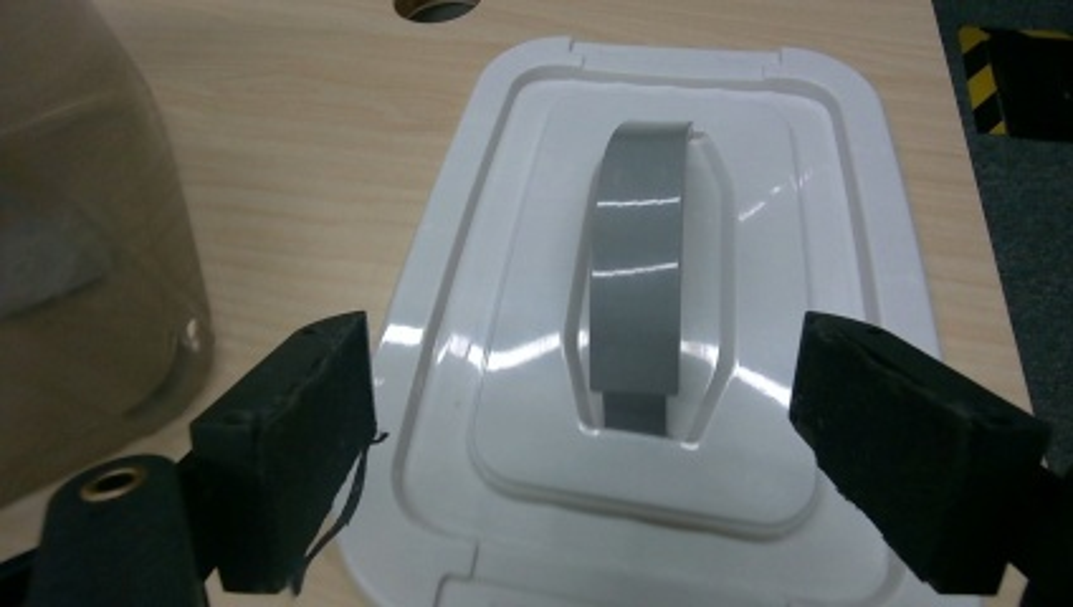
Length of the grey handle (longest side)? Answer in a sentence. Answer: I make the grey handle about 90 mm.
How far does the camera sit from the grey handle? Tell me briefly. Answer: Somewhere near 142 mm.
Judging by the image, how wide do you think the grey handle is? Tell me briefly. Answer: Close to 23 mm.
